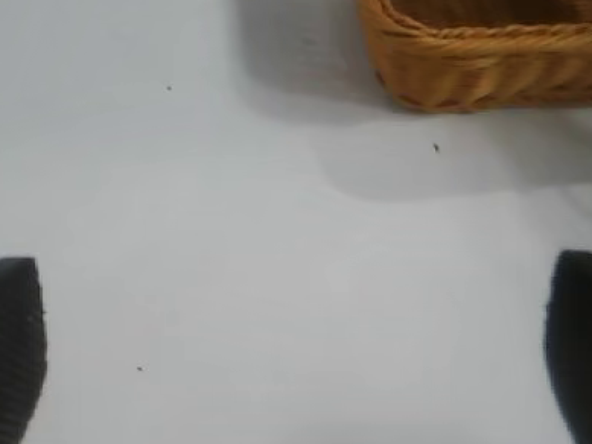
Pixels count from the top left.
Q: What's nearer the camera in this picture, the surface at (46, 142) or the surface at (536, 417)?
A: the surface at (536, 417)
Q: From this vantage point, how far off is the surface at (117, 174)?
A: 427 mm
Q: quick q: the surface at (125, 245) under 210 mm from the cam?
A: no
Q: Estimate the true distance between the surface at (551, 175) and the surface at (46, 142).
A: 285 mm
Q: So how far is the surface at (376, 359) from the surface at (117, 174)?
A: 169 mm
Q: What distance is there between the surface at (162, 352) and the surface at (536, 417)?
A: 175 mm
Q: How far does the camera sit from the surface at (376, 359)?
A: 381 mm
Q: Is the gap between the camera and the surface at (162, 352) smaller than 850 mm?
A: yes
